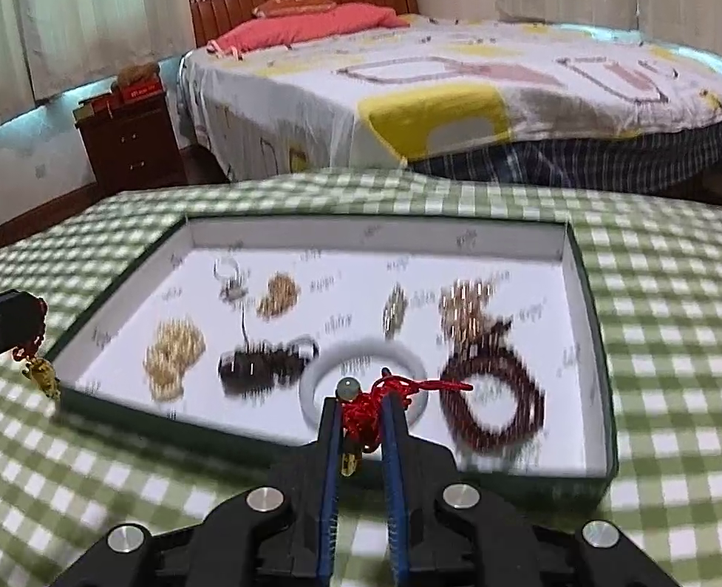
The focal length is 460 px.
Prompt: So how far away from us is the surface at <57, 416> in this picture?
Response: Roughly 9.9 inches from the viewpoint.

Prompt: What's the additional depth of the surface at <612, 337> compared with the surface at <553, 402>?
Response: Around 1.3 inches, I think.

Prompt: State how much farther from the camera the surface at <427, 157> is than the surface at <241, 336>.
Response: Estimated 10.7 inches.

Prompt: Depth check: is the surface at <190, 308> in front of the surface at <162, 466> from the camera's point of view?
Response: No.

